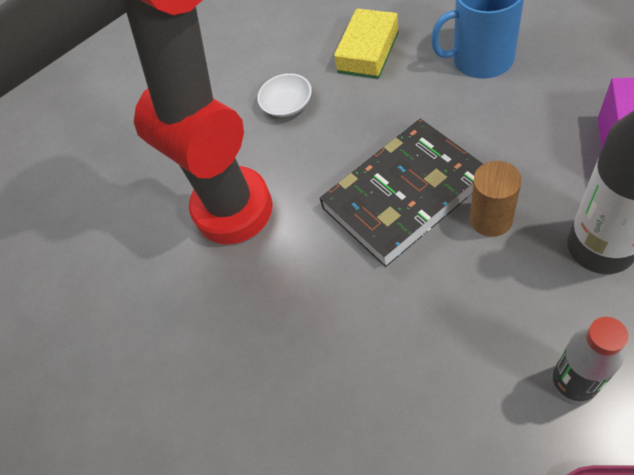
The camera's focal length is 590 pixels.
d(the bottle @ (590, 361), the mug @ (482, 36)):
46.0 centimeters.
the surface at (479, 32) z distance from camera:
77.3 centimeters.
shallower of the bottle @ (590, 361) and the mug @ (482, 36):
The bottle.
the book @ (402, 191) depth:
73.7 centimeters.
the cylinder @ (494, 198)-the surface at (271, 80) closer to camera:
The cylinder @ (494, 198).
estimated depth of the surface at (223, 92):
91.7 centimeters.
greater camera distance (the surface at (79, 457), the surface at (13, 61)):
The surface at (79, 457).
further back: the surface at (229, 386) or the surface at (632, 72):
The surface at (632, 72).
